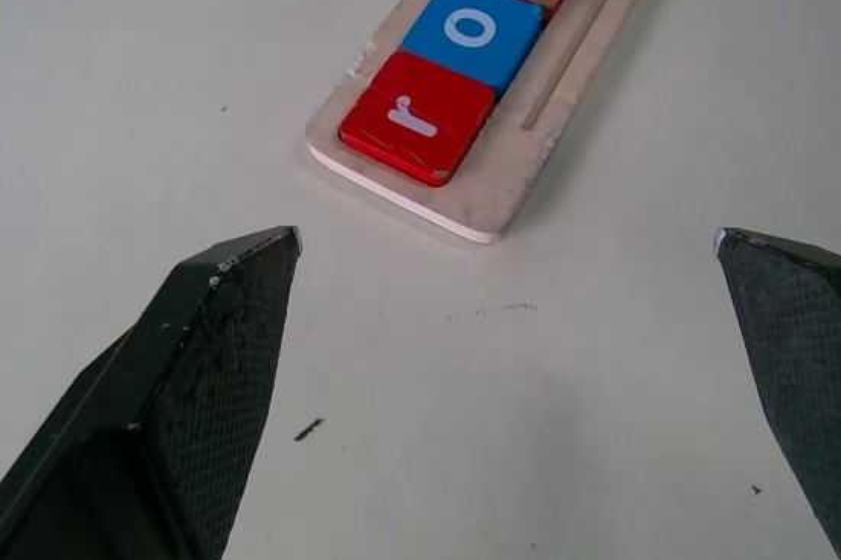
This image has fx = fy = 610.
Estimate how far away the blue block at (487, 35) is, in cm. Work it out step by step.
Physical size ≈ 3.2 cm
Endpoints: (428, 5), (526, 55)
Size in the image = sqrt((526 - 428)^2 + (55 - 5)^2) = 110 px
Distance from the camera = focal length * physical size / size in the image = 610 * 3.2 / 110 = 17.7 cm
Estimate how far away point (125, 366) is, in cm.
6.1
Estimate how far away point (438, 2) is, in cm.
17.3
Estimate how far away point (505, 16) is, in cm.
17.2
